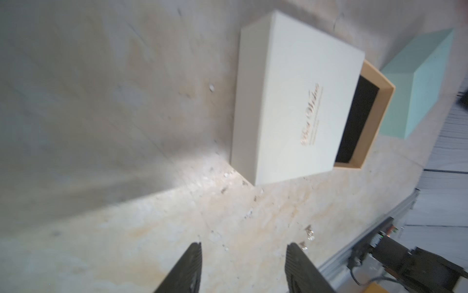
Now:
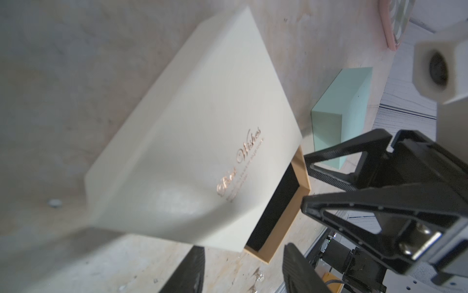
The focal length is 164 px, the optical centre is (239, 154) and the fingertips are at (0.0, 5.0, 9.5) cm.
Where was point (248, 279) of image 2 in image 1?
[301, 232]
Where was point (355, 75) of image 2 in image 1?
[432, 37]
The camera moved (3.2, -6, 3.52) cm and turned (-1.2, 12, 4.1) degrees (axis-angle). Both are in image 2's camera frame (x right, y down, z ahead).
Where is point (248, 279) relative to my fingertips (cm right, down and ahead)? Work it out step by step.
In image 1: (301, 232)
Lens distortion: small
With the camera's turn undone = (301, 232) rotated by (1.2, -12, -4.1) degrees = (269, 220)
Shift in y = 220 - 279 = -59 px
Pixels from centre = 220 - 154 = 66 px
Depth = (focal length * move down - pixels from centre * move ahead) / shift = (164 * (-6) - 66 * 3.52) / (-59) = (-984 - 232.32) / (-59) = -1216.32 / (-59) = 20.6 cm
Right of the camera: about 1.1 cm
Down from the camera: about 14.6 cm
Offset = (right, down, depth) - fingertips = (1.1, 14.6, 20.6) - (0.0, 5.0, 9.5) = (1.1, 9.6, 11.1) cm
Between the fingers? no
